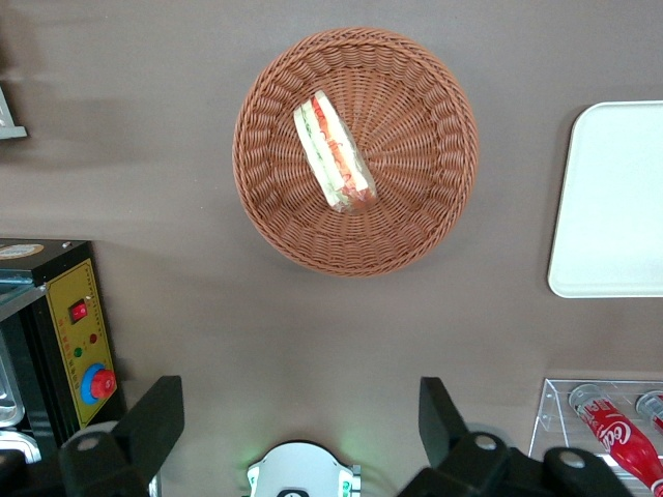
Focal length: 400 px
Suppose the right side of the image were blacked out. Would the part of the black control box at (63, 331) be hidden?

no

Would the tray at (610, 196) be cut away before the middle if you cropped the photo bit by bit from its right side?

yes

